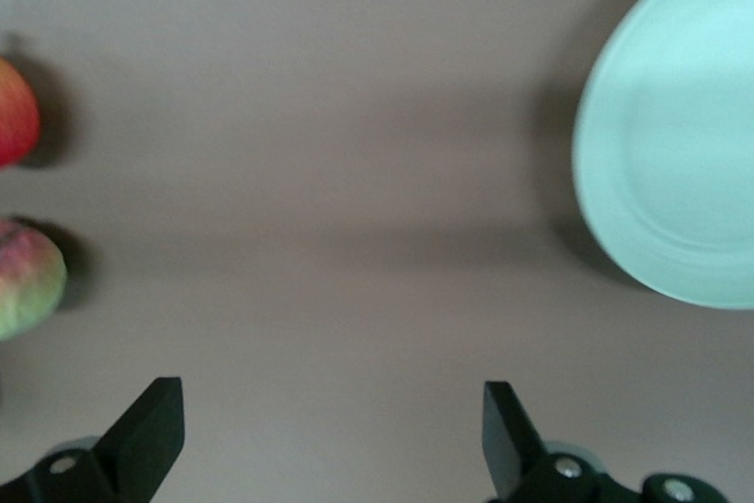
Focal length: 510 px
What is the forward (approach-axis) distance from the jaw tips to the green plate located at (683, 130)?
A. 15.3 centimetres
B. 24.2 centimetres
A

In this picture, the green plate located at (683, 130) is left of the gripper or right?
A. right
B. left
A

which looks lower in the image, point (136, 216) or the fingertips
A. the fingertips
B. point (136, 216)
A

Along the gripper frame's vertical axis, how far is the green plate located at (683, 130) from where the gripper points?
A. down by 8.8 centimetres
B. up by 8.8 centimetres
B

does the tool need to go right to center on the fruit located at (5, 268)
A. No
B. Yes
A

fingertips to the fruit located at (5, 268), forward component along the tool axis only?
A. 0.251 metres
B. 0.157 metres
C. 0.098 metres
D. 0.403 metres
B

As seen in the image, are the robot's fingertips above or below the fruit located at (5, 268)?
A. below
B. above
A

